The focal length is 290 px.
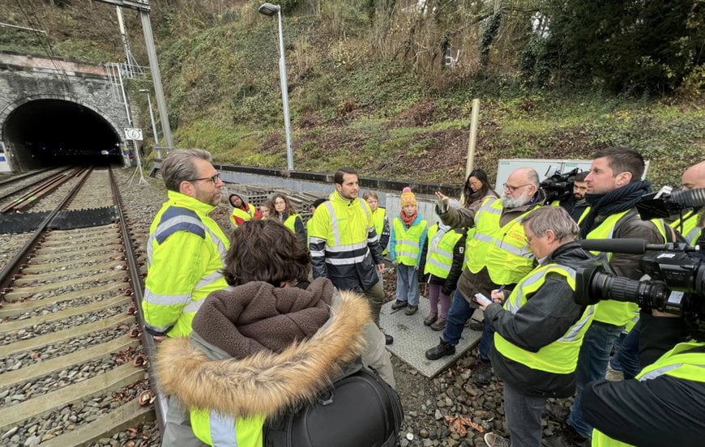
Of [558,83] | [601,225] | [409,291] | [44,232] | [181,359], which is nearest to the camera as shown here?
[181,359]

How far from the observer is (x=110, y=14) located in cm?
3066

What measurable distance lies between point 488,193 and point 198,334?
3.65 meters

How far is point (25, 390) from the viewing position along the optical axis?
2779 mm

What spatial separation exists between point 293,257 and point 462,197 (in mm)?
3283

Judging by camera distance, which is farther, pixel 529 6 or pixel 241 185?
pixel 529 6

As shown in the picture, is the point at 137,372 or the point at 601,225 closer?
the point at 601,225

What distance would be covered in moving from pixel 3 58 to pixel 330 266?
109 feet

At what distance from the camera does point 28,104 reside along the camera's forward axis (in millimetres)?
23672

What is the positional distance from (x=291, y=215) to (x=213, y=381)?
13.5ft

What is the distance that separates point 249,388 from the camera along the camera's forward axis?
0.93m

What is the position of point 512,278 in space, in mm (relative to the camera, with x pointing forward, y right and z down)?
(2631, 1460, 507)

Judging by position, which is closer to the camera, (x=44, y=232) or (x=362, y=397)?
(x=362, y=397)

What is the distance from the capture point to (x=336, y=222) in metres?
3.12

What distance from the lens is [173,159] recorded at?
2.21m

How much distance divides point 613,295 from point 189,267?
2.31 meters

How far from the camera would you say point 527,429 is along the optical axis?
2.03 m

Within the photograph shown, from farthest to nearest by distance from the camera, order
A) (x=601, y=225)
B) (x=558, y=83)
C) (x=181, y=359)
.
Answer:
1. (x=558, y=83)
2. (x=601, y=225)
3. (x=181, y=359)

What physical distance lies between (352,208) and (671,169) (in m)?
6.93

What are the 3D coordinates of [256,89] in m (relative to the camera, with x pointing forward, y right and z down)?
(22.31, -7.43, -10.38)

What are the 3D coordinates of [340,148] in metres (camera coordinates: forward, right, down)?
(11.81, -0.48, -3.07)

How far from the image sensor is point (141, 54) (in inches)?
1221

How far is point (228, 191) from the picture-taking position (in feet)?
28.9
